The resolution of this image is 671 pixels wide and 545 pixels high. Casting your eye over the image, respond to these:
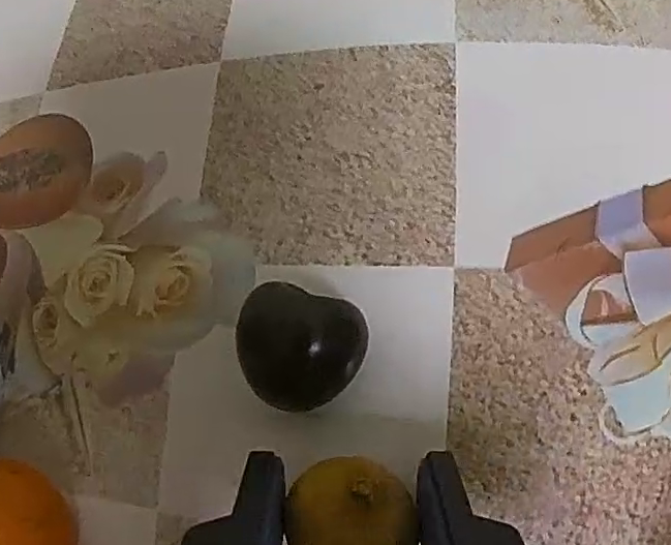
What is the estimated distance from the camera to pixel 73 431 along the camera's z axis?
0.491ft

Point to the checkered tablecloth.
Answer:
(347, 137)

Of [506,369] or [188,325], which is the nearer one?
[506,369]

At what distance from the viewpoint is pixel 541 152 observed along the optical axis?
0.465 ft

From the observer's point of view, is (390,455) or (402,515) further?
(390,455)

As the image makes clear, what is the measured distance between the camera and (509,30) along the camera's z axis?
15.4cm

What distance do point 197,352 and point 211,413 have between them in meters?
0.015

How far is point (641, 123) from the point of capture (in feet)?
0.453

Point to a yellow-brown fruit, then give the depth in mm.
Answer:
[351,520], 105 mm

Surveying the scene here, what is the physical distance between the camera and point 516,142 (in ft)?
0.473

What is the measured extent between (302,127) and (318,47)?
26 mm

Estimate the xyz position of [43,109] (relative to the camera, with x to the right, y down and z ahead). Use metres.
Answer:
(-0.095, -0.054, 0.187)

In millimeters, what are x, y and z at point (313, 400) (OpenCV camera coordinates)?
(-4, 26, 127)

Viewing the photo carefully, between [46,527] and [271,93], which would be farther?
[271,93]

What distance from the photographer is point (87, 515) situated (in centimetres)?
14.2

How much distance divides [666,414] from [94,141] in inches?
6.58

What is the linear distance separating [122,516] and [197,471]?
0.024 meters

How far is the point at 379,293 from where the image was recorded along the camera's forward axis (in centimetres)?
14.1

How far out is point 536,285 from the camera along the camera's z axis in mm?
133
